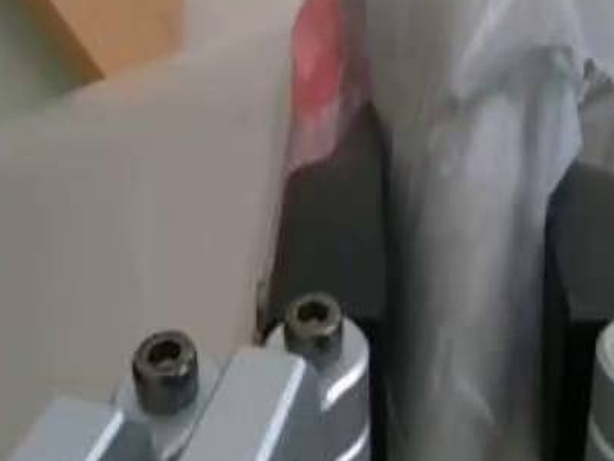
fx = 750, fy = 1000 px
Input: Depth to pixel (x=191, y=29), please. (Unit: cm) A rough figure will do. Tell me briefly.
Output: The depth at pixel (x=191, y=29) is 77 centimeters.
Input: Depth to pixel (x=402, y=173), please. (Unit: cm) A rough figure will do. Tell me briefly.
Output: The depth at pixel (x=402, y=173) is 11 centimeters.
Input: Depth to pixel (x=17, y=58), please. (Unit: cm) A rough figure will do. Tell me briefly.
Output: The depth at pixel (x=17, y=58) is 43 centimeters.
Input: Depth to pixel (x=538, y=80), please. (Unit: cm) A rough figure will do. Tell me briefly.
Output: The depth at pixel (x=538, y=80) is 11 centimeters.
Input: Depth to pixel (x=17, y=83), please. (Unit: cm) A rough figure will do. Tell me briefly.
Output: The depth at pixel (x=17, y=83) is 44 centimeters.
